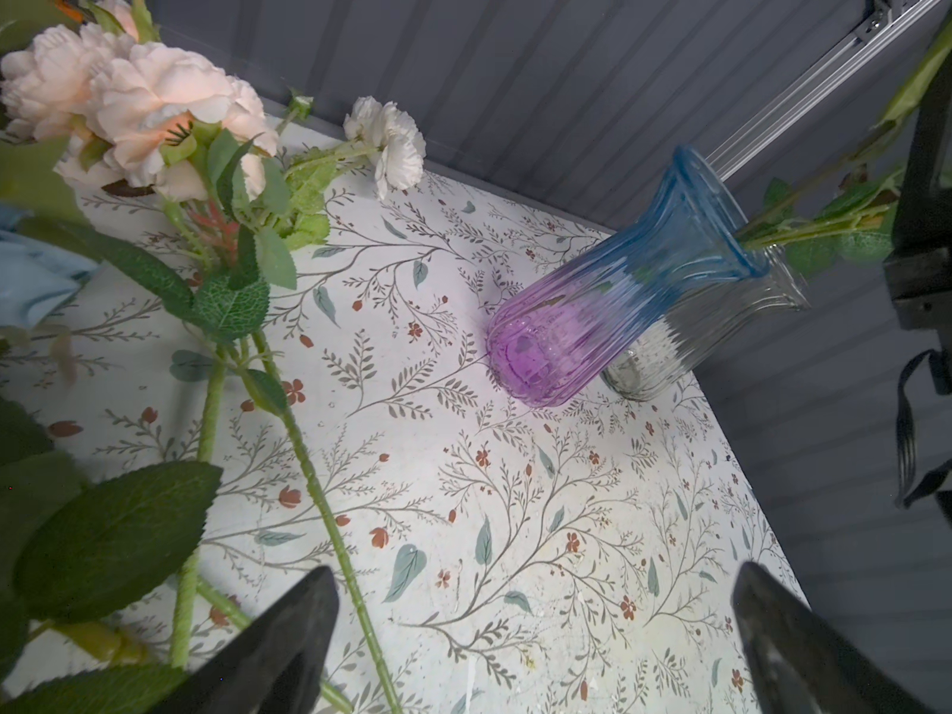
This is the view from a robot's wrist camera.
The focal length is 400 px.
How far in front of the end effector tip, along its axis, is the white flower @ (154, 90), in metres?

approximately 0.169 metres

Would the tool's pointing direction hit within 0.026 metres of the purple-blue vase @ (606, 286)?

nope

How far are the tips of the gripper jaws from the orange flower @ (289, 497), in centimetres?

approximately 19.0 centimetres

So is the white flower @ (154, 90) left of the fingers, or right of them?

left

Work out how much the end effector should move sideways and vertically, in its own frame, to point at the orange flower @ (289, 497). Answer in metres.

0.135 metres left, 0.078 metres down

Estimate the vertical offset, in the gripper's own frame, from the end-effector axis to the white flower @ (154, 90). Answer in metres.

0.109 metres up

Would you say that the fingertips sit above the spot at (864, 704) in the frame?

yep

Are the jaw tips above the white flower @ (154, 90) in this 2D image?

nope

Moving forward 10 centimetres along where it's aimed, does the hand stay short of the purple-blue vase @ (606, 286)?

yep

